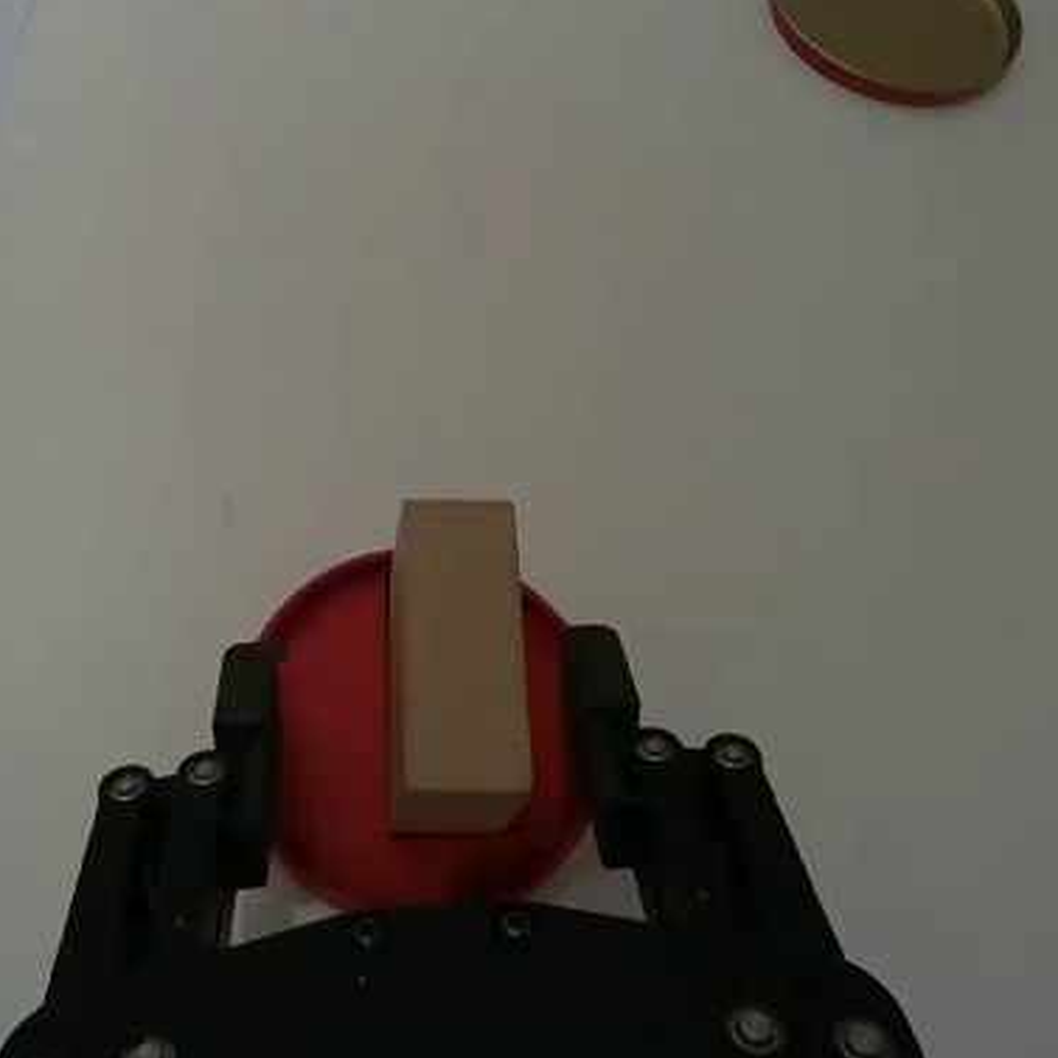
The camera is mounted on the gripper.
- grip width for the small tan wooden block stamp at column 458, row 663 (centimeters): 2.0
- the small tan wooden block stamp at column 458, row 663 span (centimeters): 5.0
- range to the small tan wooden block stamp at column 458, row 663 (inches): 6.4
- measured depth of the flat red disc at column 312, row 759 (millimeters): 179
